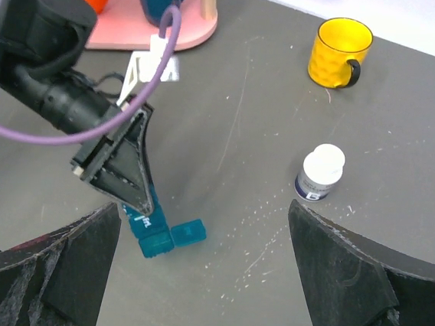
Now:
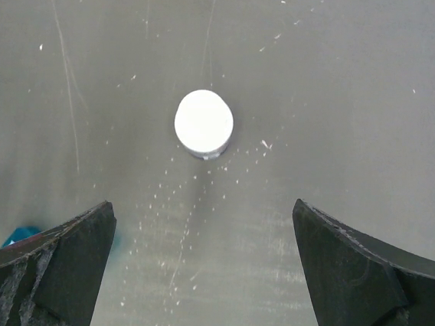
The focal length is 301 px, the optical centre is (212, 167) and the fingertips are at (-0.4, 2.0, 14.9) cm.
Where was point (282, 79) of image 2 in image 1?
[375, 174]
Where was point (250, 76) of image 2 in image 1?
[353, 164]
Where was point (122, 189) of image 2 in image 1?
[241, 193]
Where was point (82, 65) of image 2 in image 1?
[247, 115]
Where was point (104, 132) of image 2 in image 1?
[244, 156]
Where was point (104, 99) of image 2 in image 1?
[252, 138]
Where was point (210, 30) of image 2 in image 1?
[335, 128]
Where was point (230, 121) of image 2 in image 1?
[340, 172]
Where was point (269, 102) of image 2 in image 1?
[361, 184]
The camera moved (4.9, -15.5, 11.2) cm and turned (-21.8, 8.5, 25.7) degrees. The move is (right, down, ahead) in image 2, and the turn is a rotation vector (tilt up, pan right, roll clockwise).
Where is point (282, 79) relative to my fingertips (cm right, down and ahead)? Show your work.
Match in image 1: (375, 174)
Lens distortion: small
With the camera's turn undone = (375, 174) rotated by (21.8, -8.5, -25.7) degrees = (297, -5)
Disparity in y = -5 - 79 = -84 px
Pixels from centre = -5 - 167 = -172 px
Depth = (focal length * move down - pixels from centre * move ahead) / disparity = (301 * (-15.5) - (-172) * 11.2) / (-84) = (-4665.5 - (-1926.4)) / (-84) = -2739.1 / (-84) = 32.6 cm
Right of the camera = (x - centre x) * depth / focal length = (282 - 212) * 32.6 / 301 = 7.6 cm
Down from the camera = (y - centre y) * depth / focal length = (79 - 167) * 32.6 / 301 = -9.5 cm
Offset = (right, down, depth) - fingertips = (7.6, -9.5, 32.6) - (-0.4, 2.0, 14.9) = (8.0, -11.5, 17.7) cm
Between the fingers? no
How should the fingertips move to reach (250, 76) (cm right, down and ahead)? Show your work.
Match in image 1: (353, 164)
Lens distortion: small
With the camera's turn undone = (353, 164) rotated by (21.8, -8.5, -25.7) degrees = (273, -7)
Disparity in y = -7 - 76 = -83 px
Pixels from centre = -7 - 167 = -174 px
Depth = (focal length * move down - pixels from centre * move ahead) / disparity = (301 * (-15.5) - (-174) * 11.2) / (-83) = (-4665.5 - (-1948.8)) / (-83) = -2716.7 / (-83) = 32.7 cm
Right of the camera = (x - centre x) * depth / focal length = (250 - 212) * 32.7 / 301 = 4.1 cm
Down from the camera = (y - centre y) * depth / focal length = (76 - 167) * 32.7 / 301 = -9.9 cm
Offset = (right, down, depth) - fingertips = (4.1, -9.9, 32.7) - (-0.4, 2.0, 14.9) = (4.5, -11.9, 17.8) cm
Between the fingers? no
